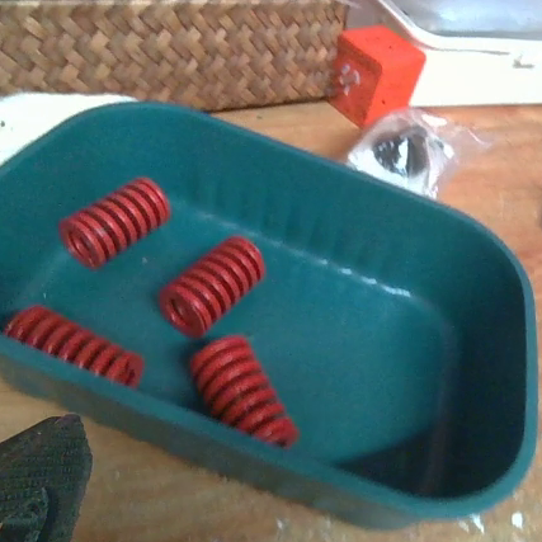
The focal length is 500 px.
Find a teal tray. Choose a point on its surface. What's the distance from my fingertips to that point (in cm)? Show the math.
Where the fingertips would meet: pixel (324, 439), depth ~ 9.5 cm
Teal tray: pixel (484, 272), depth ~ 26.3 cm
Forward = object depth - fingertip depth = 26.3 - 9.5 = 16.8 cm
Right of the fingertips ~ 8.6 cm
Down from the fingertips ~ -3.0 cm
Distance = sqrt(forward**2 + right**2 + down**2) = sqrt(16.8**2 + 8.6**2 + (-3.0)**2) = 19.1 cm
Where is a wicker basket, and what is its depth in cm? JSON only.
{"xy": [135, 37], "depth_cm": 30.6}
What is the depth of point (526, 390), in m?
0.20
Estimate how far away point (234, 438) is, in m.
0.16
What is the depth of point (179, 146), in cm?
28.0
